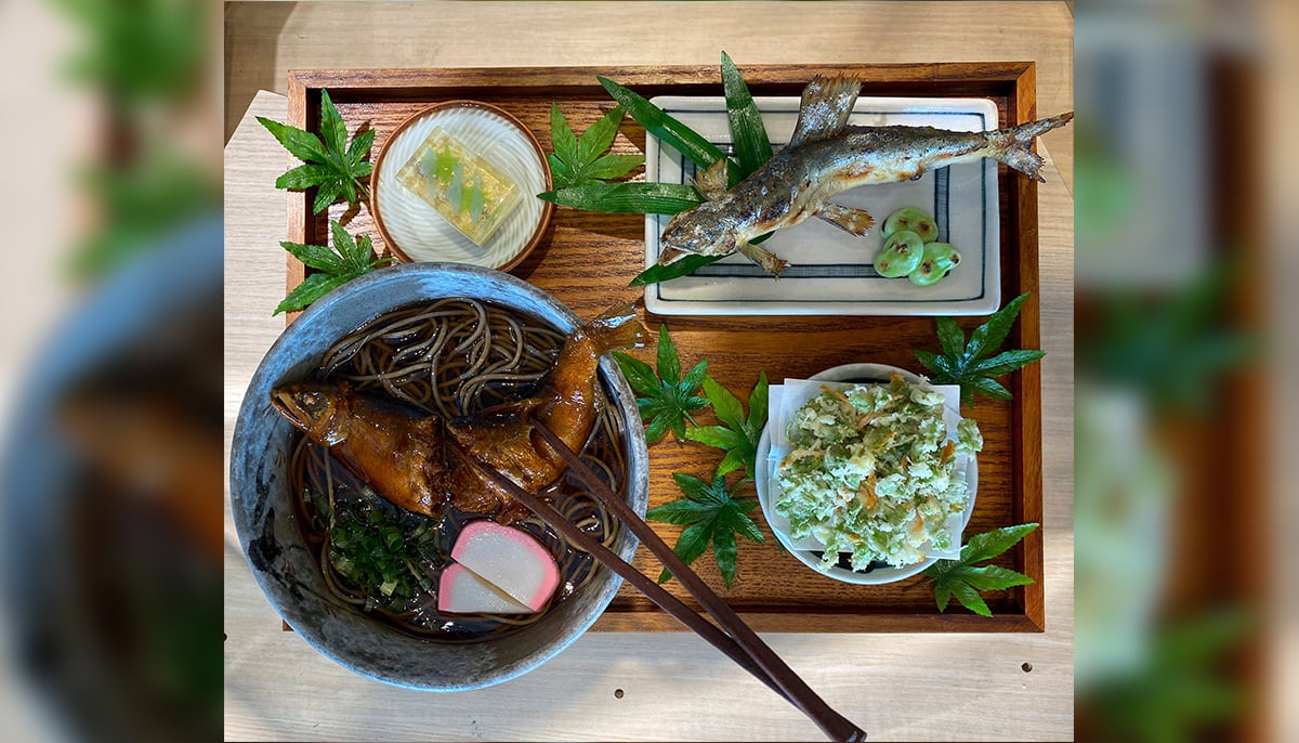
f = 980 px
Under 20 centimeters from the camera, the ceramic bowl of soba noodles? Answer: nope
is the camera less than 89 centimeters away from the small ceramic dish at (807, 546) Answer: yep
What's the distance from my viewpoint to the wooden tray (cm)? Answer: 52.4 centimeters
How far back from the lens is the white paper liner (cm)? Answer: 49.8 centimeters
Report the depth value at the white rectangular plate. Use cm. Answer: 51.9 centimeters
